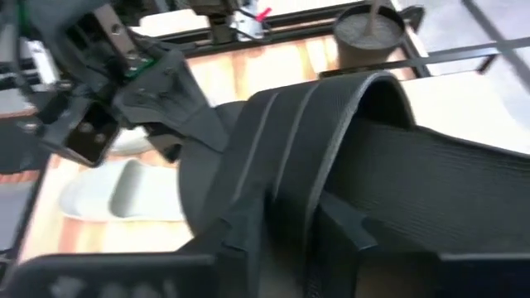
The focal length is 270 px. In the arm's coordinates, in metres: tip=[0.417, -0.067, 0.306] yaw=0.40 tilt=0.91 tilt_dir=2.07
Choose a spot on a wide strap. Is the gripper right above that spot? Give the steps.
Wide strap: pixel (294, 210)
Going straight down, the gripper lands at: (289, 193)
Offset right in the picture: about 0.001 m
Offset up in the picture: about -0.011 m
Picture right, in the arm's axes = (cos(yaw), sin(yaw)) = (cos(0.40), sin(0.40)) = (0.921, 0.389)
Picture up, in the arm's axes = (-sin(yaw), cos(yaw)) = (-0.389, 0.921)
Move = offset right * picture right + offset up * picture up = 0.001 * (0.921, 0.389) + (-0.011) * (-0.389, 0.921) = (0.005, -0.010) m
Goal = tip + move = (0.417, -0.067) + (0.005, -0.010) = (0.422, -0.077) m
Distance to move = sqrt(0.005^2 + (-0.010)^2) = 0.011 m
Lined up (within 0.02 m)? 0.011 < 0.02, so yes
